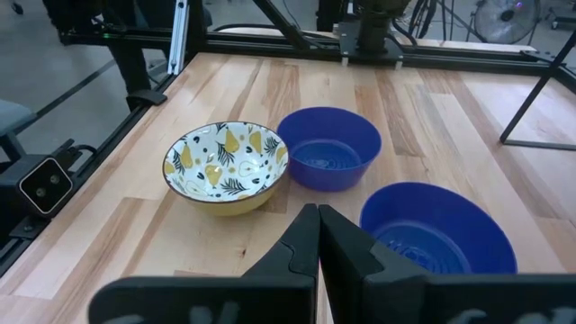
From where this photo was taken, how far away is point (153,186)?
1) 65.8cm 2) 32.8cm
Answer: 2
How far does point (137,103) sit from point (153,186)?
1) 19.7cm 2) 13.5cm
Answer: 1
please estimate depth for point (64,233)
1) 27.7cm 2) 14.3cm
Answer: 1
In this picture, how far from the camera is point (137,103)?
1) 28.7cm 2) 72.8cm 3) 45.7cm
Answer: 3
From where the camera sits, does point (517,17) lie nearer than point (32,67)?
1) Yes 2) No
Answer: 2
